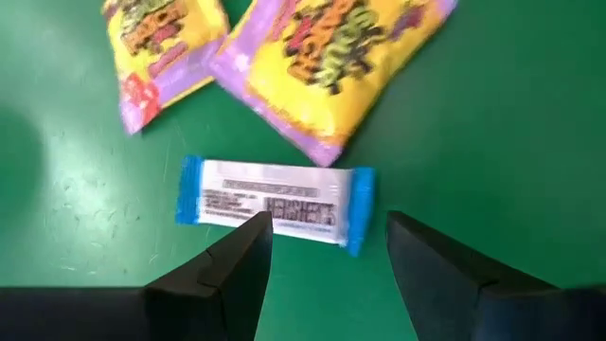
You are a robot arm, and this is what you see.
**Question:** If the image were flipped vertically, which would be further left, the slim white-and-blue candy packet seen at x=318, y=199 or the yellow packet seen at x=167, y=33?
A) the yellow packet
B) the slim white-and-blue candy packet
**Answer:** A

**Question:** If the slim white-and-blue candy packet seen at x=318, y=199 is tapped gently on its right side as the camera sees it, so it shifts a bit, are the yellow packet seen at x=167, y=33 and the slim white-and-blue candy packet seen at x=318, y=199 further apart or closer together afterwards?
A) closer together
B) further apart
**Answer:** A

